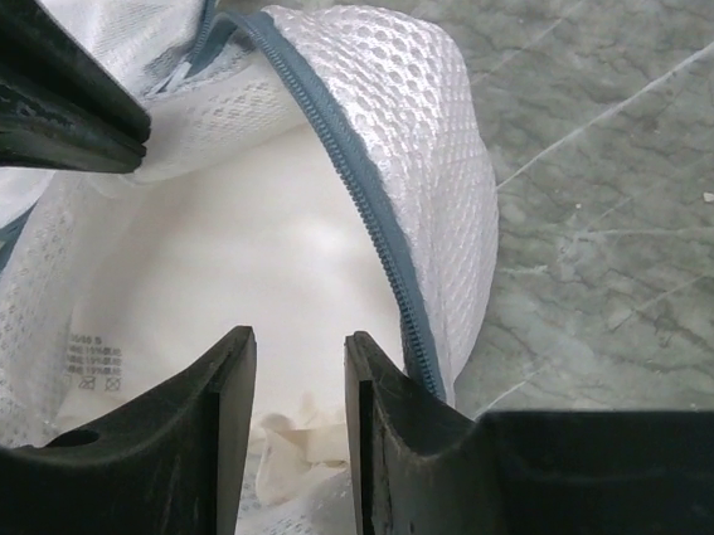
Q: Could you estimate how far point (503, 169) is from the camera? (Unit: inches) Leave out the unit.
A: 8.9
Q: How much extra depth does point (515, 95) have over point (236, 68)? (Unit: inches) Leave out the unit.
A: 3.5
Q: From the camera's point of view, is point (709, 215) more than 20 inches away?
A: Nope.
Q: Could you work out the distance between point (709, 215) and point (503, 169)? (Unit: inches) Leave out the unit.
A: 3.2
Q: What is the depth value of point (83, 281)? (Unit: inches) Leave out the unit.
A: 6.6
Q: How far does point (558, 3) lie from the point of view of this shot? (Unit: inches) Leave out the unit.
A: 8.5
